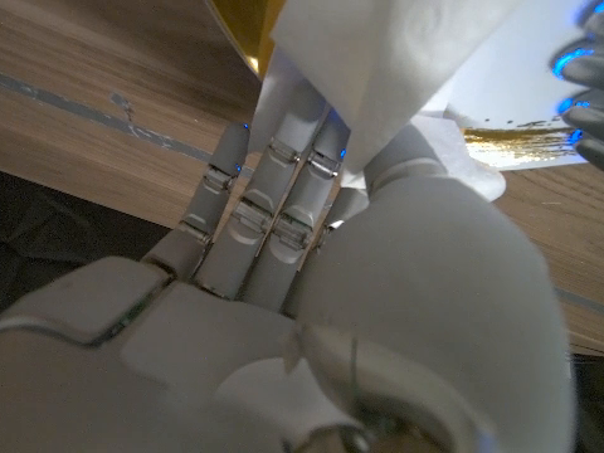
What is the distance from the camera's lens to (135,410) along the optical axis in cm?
4.5

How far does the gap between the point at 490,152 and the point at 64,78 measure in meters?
0.268

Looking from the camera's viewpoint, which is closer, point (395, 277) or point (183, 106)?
point (395, 277)

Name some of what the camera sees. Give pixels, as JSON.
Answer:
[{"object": "folded white tissue", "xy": [388, 69]}]

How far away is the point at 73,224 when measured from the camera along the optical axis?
1.317 ft

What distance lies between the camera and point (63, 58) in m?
0.160

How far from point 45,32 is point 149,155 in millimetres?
109

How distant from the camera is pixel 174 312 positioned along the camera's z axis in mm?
63

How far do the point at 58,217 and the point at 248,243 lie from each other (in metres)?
0.471

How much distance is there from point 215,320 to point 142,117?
0.191 m

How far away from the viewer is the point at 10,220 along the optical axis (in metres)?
0.377

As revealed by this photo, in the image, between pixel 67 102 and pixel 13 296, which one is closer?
pixel 67 102

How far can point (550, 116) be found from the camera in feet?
0.454

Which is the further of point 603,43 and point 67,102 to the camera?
point 67,102

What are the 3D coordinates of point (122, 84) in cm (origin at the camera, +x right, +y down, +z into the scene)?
(-11.7, -8.4, 17.2)

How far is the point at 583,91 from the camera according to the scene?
4.96 inches

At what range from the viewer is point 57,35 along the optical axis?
0.147 m

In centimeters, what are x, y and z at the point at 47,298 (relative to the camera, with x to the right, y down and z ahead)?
(-5.5, 1.5, 5.5)
